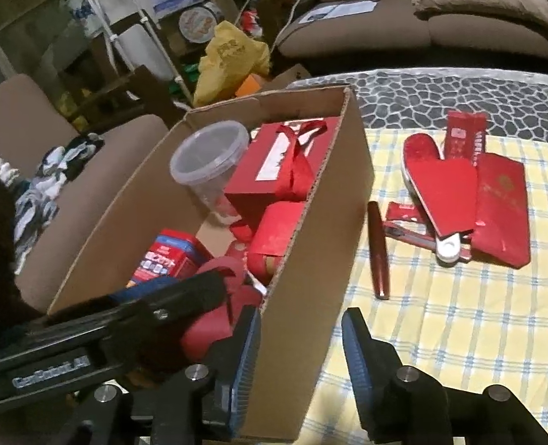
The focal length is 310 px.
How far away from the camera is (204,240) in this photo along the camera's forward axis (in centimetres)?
45.0

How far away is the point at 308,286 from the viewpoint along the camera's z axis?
222 millimetres

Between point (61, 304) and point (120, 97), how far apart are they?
1.10 metres

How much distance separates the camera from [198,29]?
148.9 cm

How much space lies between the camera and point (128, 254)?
1.186ft

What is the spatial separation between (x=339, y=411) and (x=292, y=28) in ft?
4.24

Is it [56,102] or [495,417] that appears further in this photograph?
[56,102]

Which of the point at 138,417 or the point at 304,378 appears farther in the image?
the point at 304,378

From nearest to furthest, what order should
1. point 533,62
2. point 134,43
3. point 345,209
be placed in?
point 345,209, point 533,62, point 134,43

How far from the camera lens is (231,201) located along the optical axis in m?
0.34

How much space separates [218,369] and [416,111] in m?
0.52

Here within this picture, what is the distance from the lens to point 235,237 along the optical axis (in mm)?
421

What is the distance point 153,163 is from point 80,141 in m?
0.81

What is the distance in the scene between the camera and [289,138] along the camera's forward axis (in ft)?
1.09

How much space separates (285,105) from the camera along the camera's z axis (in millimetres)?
367

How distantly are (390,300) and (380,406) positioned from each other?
24.3 cm

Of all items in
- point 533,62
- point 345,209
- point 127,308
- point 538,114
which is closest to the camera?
point 127,308

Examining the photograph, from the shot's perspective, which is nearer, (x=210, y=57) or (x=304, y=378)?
(x=304, y=378)

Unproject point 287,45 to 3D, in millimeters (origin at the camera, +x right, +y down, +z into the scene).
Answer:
(41, -717, 1115)

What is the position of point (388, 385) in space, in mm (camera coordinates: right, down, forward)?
(29, 43, 69)

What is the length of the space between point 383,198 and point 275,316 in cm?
25.4

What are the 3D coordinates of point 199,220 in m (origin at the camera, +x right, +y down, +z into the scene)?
(-0.115, -0.004, 0.472)

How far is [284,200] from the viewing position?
29.9 cm
